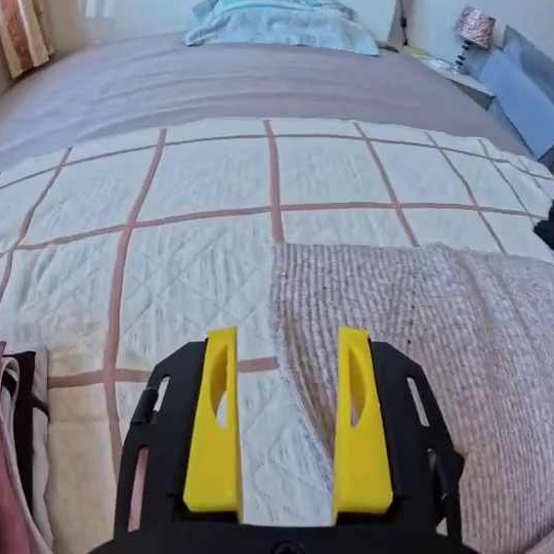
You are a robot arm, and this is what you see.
Locate the bed with one point. <211, 182>
What distance is point <497, 241> from the camera at in centimeters? No need to be exact. Write numbers in words. Forty-three centimetres.
